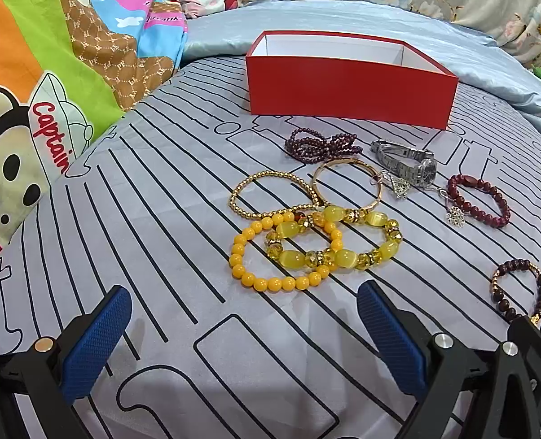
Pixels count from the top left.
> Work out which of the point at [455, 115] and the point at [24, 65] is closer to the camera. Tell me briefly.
Going with the point at [24, 65].
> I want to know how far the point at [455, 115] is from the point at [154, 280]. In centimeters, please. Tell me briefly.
roughly 38.6 centimetres
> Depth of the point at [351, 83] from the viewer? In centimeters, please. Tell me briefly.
About 23.7 centimetres from the camera.
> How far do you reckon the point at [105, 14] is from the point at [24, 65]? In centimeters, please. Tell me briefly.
The distance is about 32.7 centimetres.
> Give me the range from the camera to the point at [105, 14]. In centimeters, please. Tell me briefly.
It's about 35.3 centimetres away.
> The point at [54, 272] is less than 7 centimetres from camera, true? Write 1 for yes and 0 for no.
0
